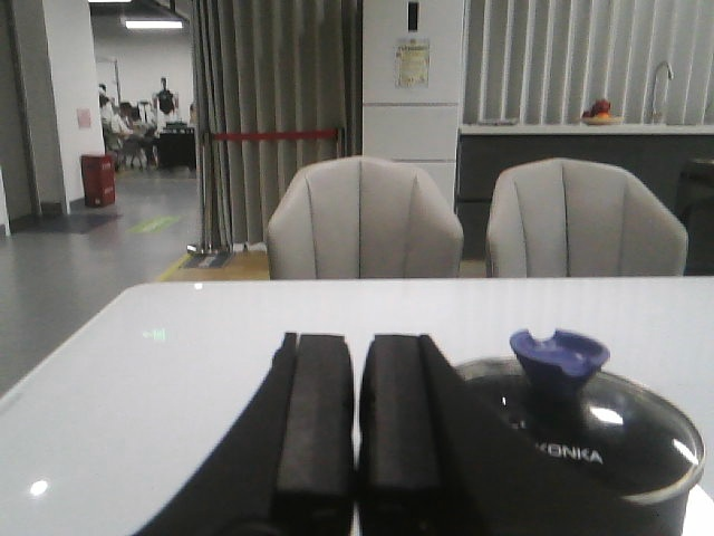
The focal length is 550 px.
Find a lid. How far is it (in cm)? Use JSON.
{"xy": [618, 432], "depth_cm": 32.8}
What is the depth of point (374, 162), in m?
1.433
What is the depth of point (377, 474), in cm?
7.9
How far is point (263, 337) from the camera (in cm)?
70.7
